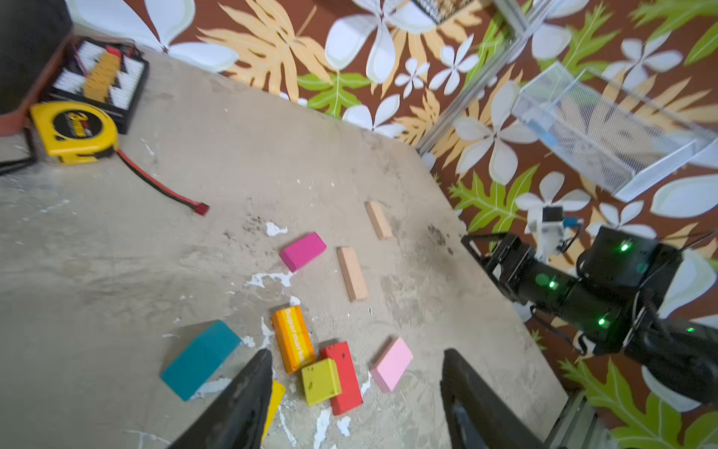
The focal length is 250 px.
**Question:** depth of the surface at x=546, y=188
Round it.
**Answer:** 24 in

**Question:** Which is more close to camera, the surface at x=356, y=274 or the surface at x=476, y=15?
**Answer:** The surface at x=356, y=274

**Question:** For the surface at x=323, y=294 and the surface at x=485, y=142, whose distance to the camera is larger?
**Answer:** The surface at x=485, y=142

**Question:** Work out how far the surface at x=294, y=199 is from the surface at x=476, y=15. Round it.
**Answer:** 24 in

